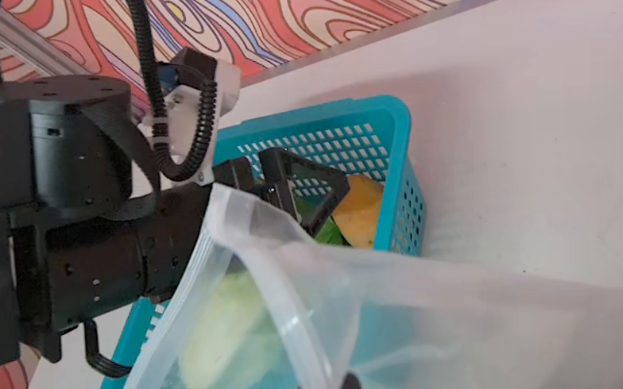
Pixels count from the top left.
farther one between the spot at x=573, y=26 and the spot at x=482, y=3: spot at x=482, y=3
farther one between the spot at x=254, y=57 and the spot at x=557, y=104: spot at x=254, y=57
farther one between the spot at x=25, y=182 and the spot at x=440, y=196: spot at x=440, y=196
